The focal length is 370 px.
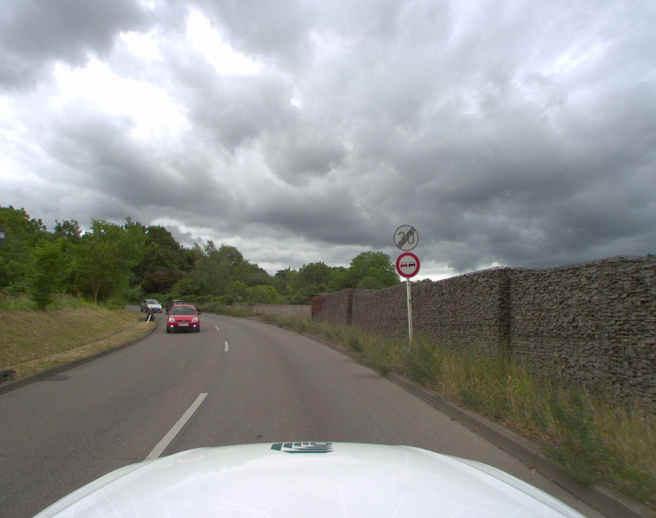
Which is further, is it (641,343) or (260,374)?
(260,374)

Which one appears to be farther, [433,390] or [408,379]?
[408,379]

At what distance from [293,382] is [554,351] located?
4.33m

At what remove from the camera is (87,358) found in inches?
378

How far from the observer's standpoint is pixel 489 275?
7170 mm

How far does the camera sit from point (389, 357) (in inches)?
293

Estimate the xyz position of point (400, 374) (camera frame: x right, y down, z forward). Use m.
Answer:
(1.34, 2.18, 7.03)

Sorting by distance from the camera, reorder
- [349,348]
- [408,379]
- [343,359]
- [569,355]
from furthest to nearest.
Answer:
1. [349,348]
2. [343,359]
3. [408,379]
4. [569,355]

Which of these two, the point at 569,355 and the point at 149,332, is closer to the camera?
the point at 569,355

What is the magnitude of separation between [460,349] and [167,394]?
202 inches

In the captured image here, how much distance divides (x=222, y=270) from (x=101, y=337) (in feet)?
148

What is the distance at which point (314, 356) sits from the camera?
410 inches

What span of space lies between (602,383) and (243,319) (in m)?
28.4

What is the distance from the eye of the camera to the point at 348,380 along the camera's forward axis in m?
7.21

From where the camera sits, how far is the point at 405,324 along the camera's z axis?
10617 mm

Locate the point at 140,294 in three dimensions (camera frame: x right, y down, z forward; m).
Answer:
(-32.26, 5.90, 60.97)

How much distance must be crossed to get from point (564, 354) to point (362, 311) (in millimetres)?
9883

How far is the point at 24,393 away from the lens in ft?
20.3

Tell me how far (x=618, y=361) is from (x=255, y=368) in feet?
21.9

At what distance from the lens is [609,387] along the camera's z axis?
452 centimetres

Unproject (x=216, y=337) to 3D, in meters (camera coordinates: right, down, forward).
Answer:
(-5.15, 3.52, 16.42)

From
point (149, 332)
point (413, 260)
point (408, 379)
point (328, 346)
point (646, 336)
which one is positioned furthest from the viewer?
point (149, 332)

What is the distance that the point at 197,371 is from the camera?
835 cm
